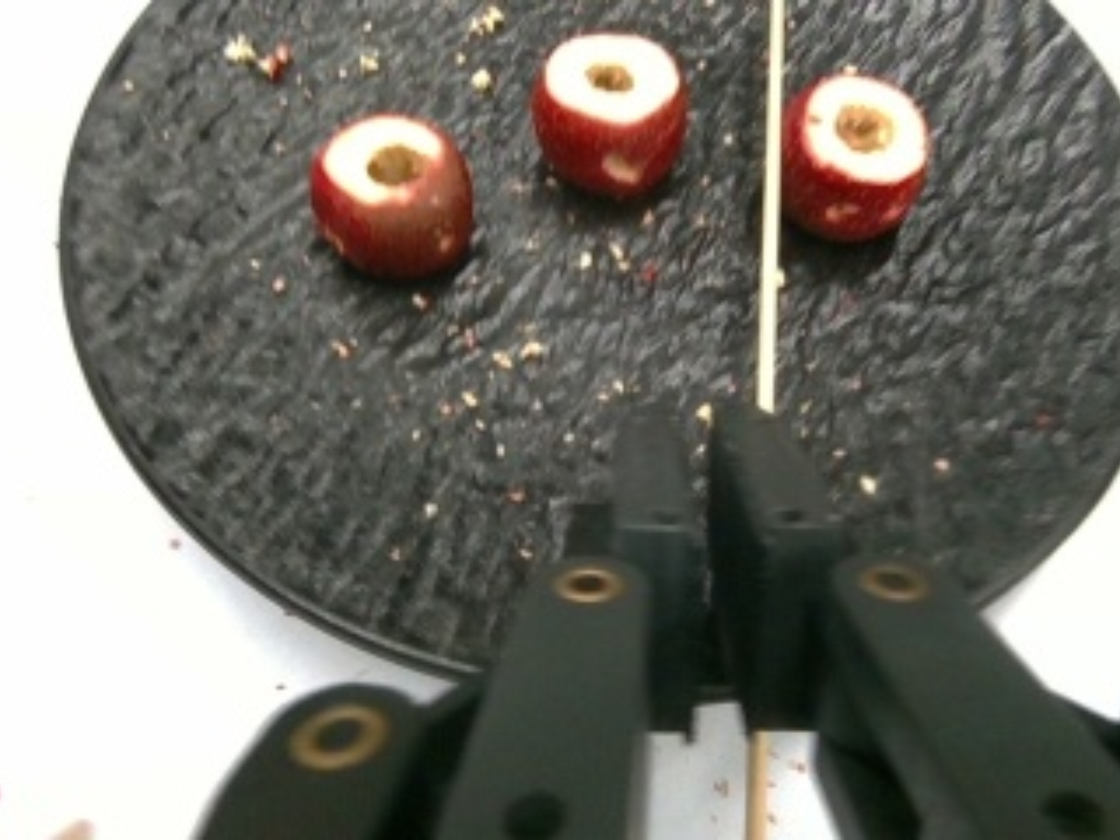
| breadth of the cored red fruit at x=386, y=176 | 2.8 cm |
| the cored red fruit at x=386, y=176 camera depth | 13.8 cm |
